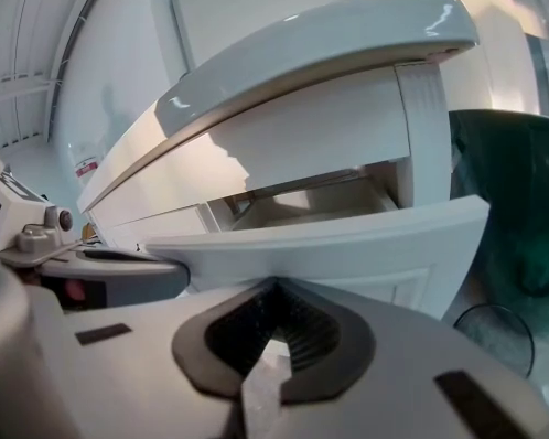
- How far do you reckon the point at [269, 96] is from the point at [178, 289]? Give it in millimetres. No need to be exact. Don't use digits.
- One hundred eighty-three millimetres.
- Say which is more distant from the camera: the point at [351, 114] or the point at [189, 301].
- The point at [351, 114].
- Let me check the distance from the point at [351, 114] to the point at [189, 301]. Give it in millimetres. No need to be exact. Don't use digits.
- One hundred eighty-four millimetres.
- Estimate the distance between the camera and the point at [400, 84]. Give it in millimetres. No need to be exact. Don't use digits.
- Ninety-five millimetres.
- What is the depth value of the point at [316, 239]? Give it in millimetres. No need to be exact. Don't use digits.
- Ninety-five millimetres.
- What depth would a depth sensor at the camera report for the point at [178, 289]? Give it in millimetres. No need to be exact. Don't use digits.
- One hundred fifteen millimetres.
- How far off is the point at [269, 96] from whoever took this picture? Give it in millimetres. No need to be exact. Don't use digits.
- One hundred thirty-two millimetres.
